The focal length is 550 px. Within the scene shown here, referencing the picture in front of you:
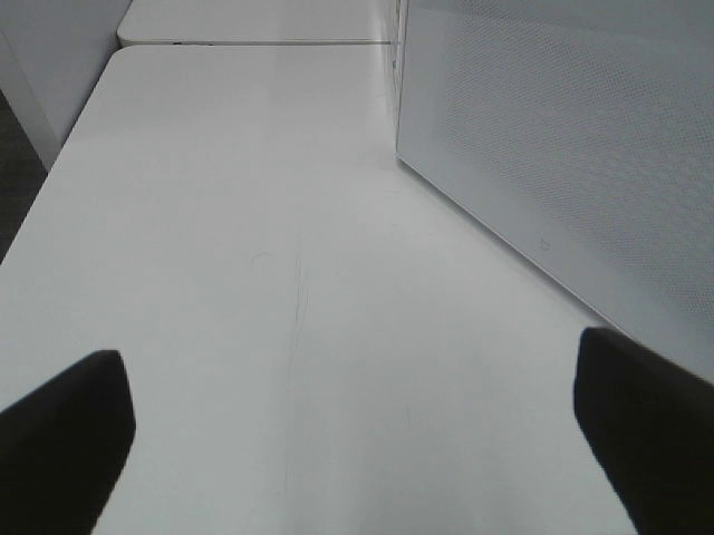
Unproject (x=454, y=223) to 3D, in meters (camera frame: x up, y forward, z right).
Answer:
(0.018, 0.497, 0.090)

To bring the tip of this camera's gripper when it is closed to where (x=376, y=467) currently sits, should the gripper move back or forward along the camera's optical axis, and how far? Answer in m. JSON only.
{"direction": "forward", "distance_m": 0.234}

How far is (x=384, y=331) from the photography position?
1.387 ft

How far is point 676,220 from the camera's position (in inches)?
13.03

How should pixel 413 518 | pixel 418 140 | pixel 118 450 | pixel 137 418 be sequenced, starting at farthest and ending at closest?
pixel 418 140 → pixel 137 418 → pixel 413 518 → pixel 118 450

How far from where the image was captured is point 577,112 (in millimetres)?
353

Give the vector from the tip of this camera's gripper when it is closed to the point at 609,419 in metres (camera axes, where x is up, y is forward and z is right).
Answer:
(-0.003, -0.012, 0.050)

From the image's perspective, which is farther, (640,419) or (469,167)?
(469,167)

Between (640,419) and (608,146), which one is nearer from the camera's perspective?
(640,419)

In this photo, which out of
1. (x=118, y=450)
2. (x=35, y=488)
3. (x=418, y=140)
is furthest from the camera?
(x=418, y=140)

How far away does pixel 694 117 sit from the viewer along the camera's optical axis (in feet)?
0.968

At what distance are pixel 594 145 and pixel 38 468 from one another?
1.143 ft

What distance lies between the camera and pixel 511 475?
0.352m

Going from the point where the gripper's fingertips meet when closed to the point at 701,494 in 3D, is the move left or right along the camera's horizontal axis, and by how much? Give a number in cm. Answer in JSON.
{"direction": "right", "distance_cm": 5.2}

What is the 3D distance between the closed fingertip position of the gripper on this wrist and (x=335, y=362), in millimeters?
290

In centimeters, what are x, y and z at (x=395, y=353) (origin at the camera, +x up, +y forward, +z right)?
(-8.3, 41.0, 3.0)

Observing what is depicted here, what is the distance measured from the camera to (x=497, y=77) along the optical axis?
39.3 centimetres

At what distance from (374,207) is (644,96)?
0.250m

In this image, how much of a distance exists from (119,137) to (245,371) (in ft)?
1.046

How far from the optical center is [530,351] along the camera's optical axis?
0.411 m

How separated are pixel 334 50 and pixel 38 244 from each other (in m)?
0.406

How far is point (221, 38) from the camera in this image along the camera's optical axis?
2.329ft

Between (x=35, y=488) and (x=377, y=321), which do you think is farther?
(x=377, y=321)

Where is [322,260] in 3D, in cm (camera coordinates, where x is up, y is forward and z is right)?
(-1.5, 47.0, -2.7)

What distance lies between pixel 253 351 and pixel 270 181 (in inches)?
7.44

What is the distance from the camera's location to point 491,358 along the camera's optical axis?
1.336 ft

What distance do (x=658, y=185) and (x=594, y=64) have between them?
0.082 m
